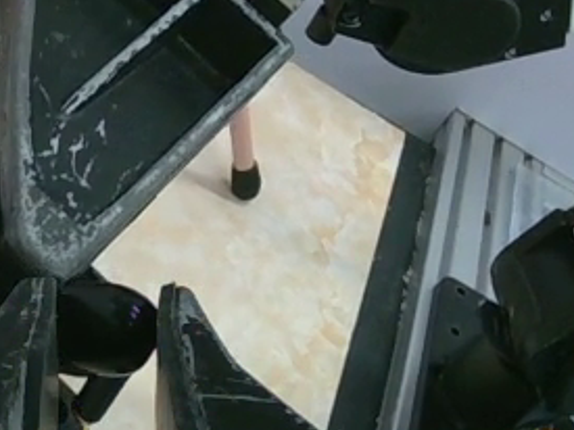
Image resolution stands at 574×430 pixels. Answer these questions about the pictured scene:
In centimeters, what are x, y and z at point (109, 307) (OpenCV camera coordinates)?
(-2.8, 1.5, 14.2)

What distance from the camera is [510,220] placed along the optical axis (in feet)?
2.518

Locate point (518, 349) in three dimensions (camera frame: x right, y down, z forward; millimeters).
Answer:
(121, 73, 526)

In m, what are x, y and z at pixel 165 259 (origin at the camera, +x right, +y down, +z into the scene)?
(-0.076, 0.027, 0.550)

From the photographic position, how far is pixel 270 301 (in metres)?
0.576

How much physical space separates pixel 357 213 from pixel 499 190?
0.541 ft

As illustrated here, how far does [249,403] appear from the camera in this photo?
9.6cm

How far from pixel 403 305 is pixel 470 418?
0.099 metres

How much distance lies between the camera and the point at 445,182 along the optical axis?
754 mm

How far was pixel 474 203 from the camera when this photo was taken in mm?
758

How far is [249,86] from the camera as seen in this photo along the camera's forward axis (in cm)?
19.5

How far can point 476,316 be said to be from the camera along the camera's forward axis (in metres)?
0.646

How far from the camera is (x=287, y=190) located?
0.653m

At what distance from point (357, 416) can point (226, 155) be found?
0.200m

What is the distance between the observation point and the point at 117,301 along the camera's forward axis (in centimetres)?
14.3

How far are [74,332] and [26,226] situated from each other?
26 millimetres
